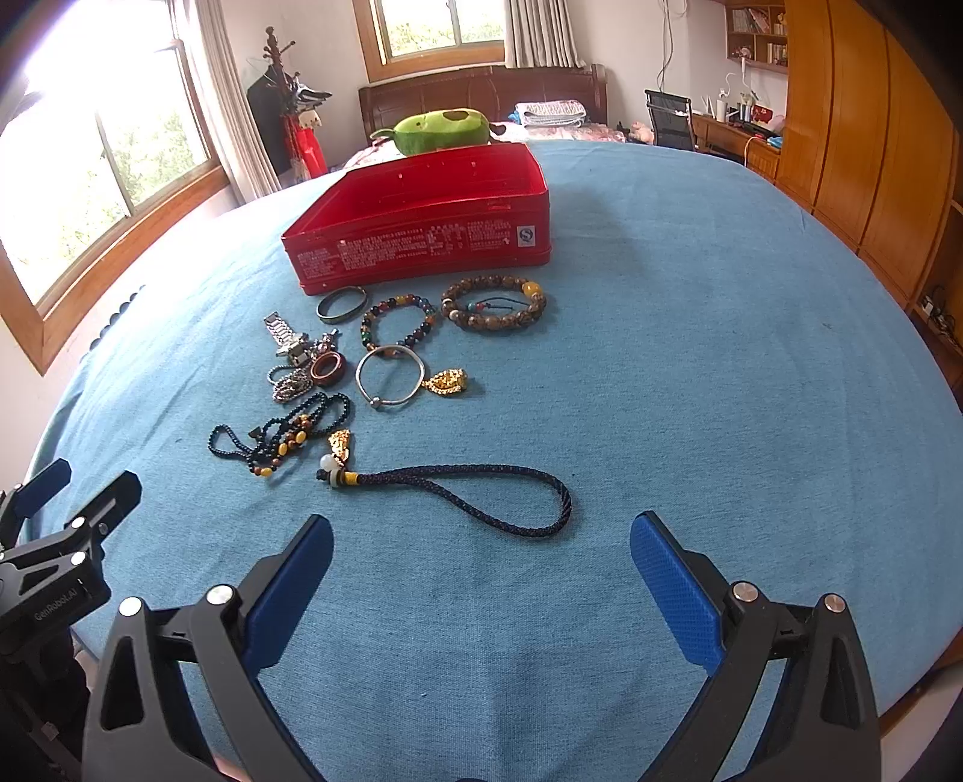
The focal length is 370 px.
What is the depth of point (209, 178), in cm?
126.7
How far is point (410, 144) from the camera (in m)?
0.549
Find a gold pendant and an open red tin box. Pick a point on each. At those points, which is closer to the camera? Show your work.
Gold pendant: pixel (447, 382), depth ~ 23.0 cm
Open red tin box: pixel (421, 253), depth ~ 29.6 cm
Compare the depths: 23.0 < 29.6
Answer: gold pendant
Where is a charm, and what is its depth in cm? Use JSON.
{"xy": [470, 488], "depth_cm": 18.8}
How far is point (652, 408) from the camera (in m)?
0.203
